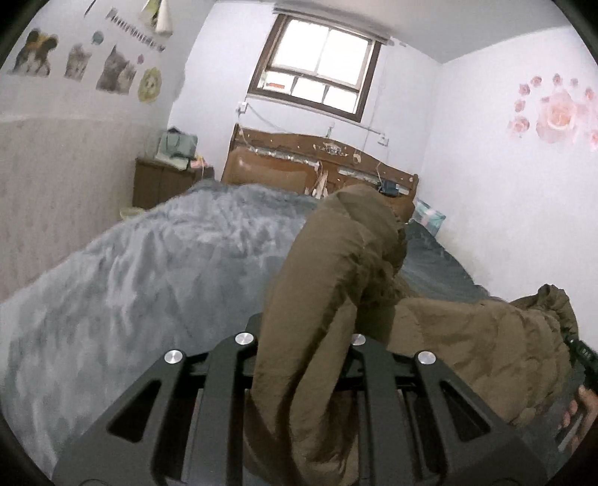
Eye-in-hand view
The range from the camera to the spot at <325, 381> is 0.07 m.
The real-world distance between the spot at <129, 227> and the spot at <229, 131> is approximately 1.60 m.
Of the spot at <229, 131> and the spot at <252, 188>, the one nearer the lens is the spot at <252, 188>.
By my estimate, the spot at <122, 234> is 0.57 m from the camera.
Comparing the spot at <121, 201> and the spot at <360, 82>, the smaller distance from the camera belongs to the spot at <121, 201>.
